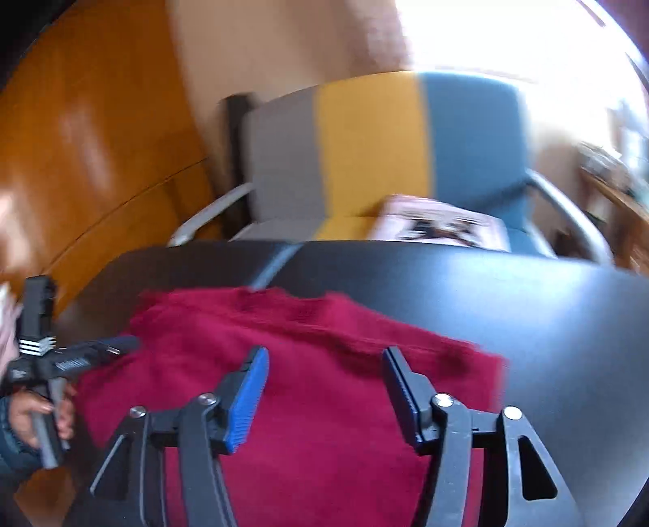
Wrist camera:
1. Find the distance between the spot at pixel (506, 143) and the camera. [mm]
536 millimetres.
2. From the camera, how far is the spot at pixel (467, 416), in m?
0.063 metres.
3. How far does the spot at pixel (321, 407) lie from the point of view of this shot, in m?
0.183 metres.
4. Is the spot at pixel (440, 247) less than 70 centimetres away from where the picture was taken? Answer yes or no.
Yes.
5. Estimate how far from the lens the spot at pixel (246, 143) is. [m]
0.923 metres.
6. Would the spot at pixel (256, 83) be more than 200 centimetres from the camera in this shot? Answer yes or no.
No.
